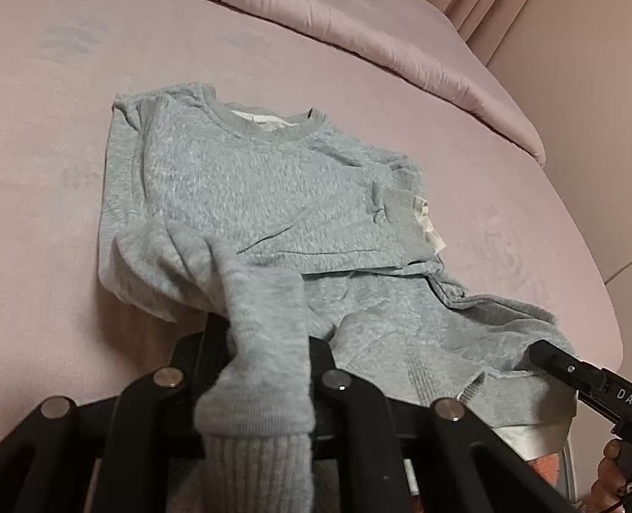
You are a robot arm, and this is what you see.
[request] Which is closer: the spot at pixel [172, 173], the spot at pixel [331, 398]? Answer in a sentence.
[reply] Of the two, the spot at pixel [172, 173] and the spot at pixel [331, 398], the one nearest the camera is the spot at pixel [331, 398].
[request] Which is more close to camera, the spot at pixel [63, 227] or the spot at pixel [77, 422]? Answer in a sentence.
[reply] Checking the spot at pixel [63, 227] against the spot at pixel [77, 422], the one with less depth is the spot at pixel [77, 422].
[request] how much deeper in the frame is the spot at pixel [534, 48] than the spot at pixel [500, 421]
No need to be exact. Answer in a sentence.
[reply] The depth gap between the spot at pixel [500, 421] and the farther spot at pixel [534, 48] is 115 centimetres.
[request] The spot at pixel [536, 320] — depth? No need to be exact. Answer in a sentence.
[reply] The range from the camera to the spot at pixel [536, 320] is 26 centimetres.
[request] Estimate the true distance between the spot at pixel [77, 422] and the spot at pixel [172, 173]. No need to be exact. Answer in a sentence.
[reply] The Euclidean distance from the spot at pixel [77, 422] to the spot at pixel [172, 173] measures 24 centimetres.
